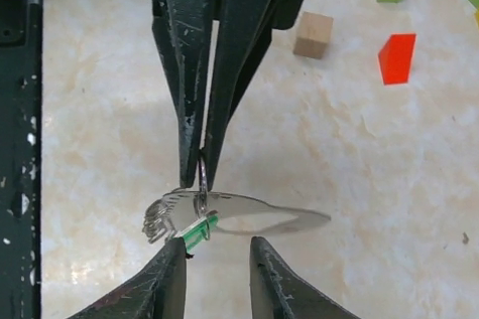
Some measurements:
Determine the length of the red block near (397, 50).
48mm.
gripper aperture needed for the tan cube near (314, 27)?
32mm.
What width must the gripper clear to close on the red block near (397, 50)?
30mm.
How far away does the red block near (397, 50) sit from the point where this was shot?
417mm.
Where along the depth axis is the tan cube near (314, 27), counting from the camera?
413mm.
